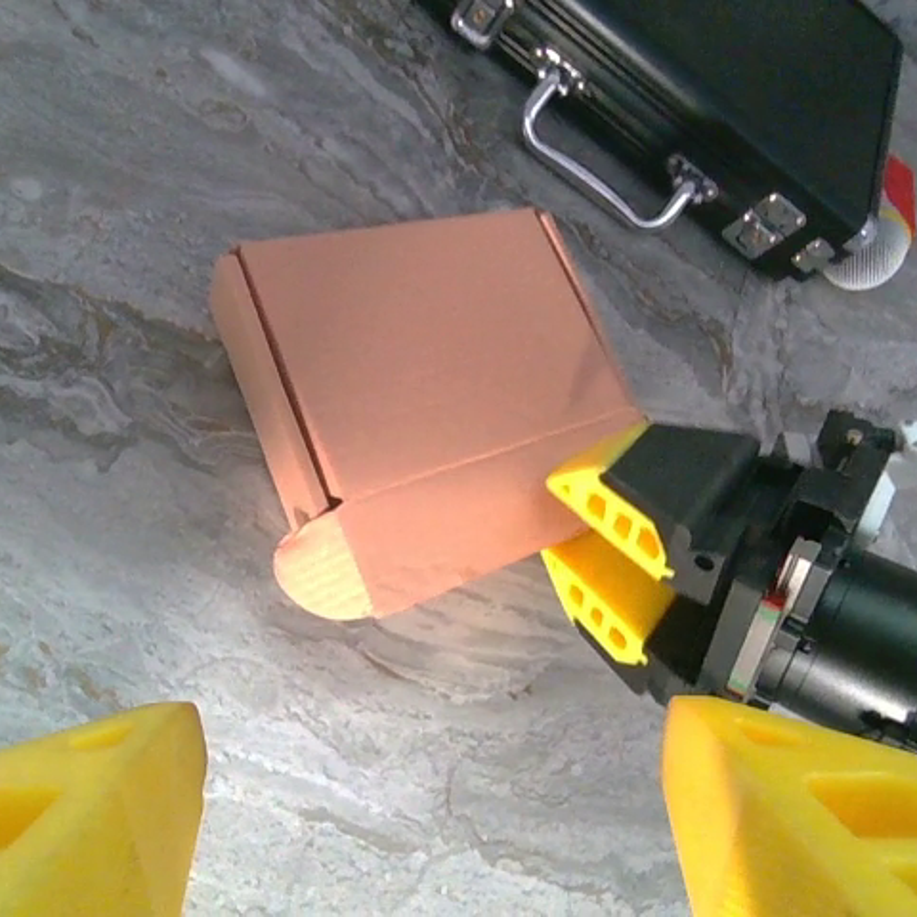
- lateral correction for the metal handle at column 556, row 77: right
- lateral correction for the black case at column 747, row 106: right
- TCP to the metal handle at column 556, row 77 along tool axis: 14.6 inches
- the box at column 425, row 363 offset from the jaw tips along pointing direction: 7.8 inches
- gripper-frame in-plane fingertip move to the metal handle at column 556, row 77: 2.6 inches right, 3.3 inches up
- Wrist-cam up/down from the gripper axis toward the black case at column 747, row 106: up
